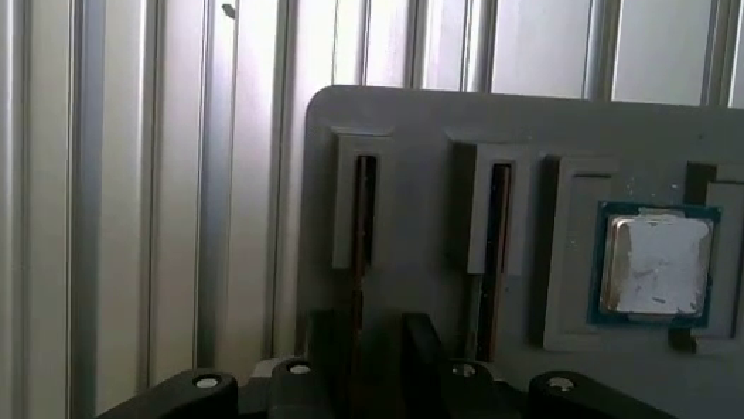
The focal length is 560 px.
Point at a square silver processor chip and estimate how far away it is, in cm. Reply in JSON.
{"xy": [657, 249], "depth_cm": 16.1}
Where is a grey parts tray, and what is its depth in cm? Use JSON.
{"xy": [574, 156], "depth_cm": 16.4}
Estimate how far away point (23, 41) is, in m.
0.17
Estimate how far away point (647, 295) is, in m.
0.16
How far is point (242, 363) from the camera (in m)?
0.18
